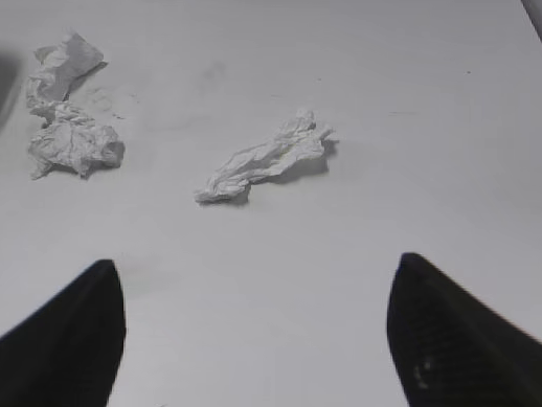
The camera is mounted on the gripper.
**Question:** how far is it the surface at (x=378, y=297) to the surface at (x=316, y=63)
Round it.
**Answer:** 25cm.

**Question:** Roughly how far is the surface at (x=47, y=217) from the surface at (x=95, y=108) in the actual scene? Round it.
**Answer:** 12cm.

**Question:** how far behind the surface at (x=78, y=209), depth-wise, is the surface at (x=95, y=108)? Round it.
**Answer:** 7cm.

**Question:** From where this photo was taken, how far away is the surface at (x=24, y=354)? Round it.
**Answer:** 8cm.

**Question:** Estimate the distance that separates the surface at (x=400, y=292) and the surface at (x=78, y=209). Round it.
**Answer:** 32cm.

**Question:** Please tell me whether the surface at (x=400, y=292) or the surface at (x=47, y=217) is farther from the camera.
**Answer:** The surface at (x=47, y=217).

